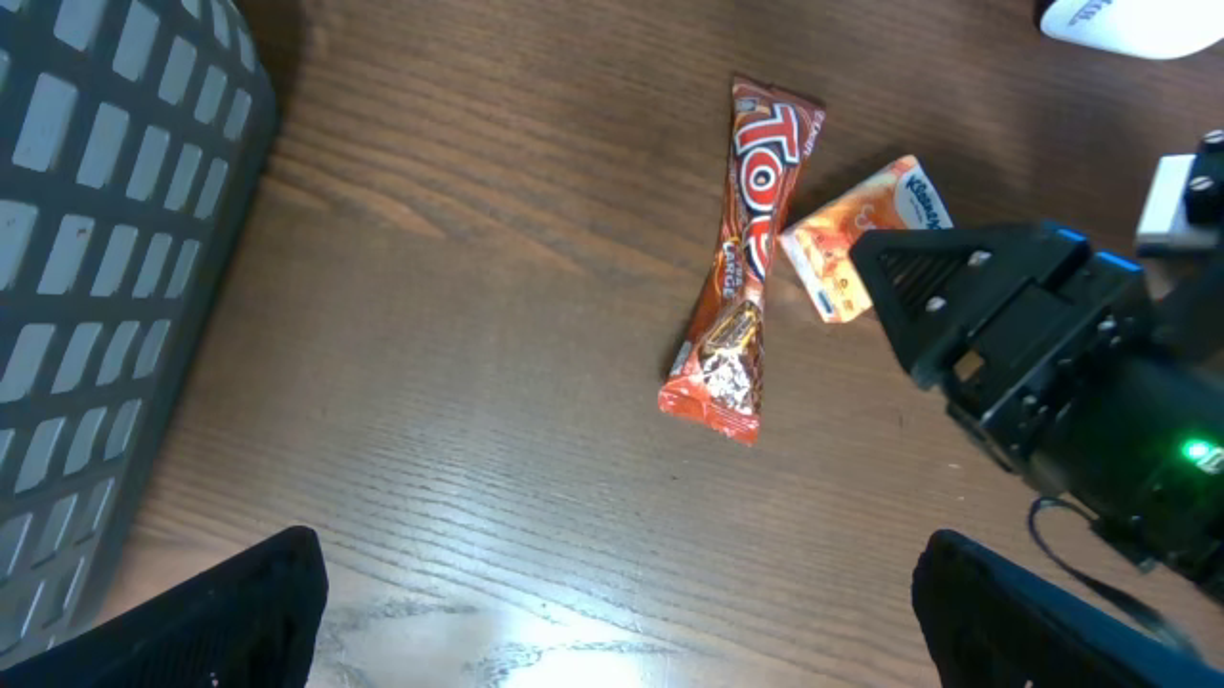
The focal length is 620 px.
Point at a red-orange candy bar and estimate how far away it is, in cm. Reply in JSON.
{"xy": [743, 258], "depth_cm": 30.8}
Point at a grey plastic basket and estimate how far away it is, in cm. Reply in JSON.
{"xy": [96, 287], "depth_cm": 21.3}
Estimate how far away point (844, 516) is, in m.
0.331
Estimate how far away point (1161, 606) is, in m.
0.338
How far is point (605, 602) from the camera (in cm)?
32.6
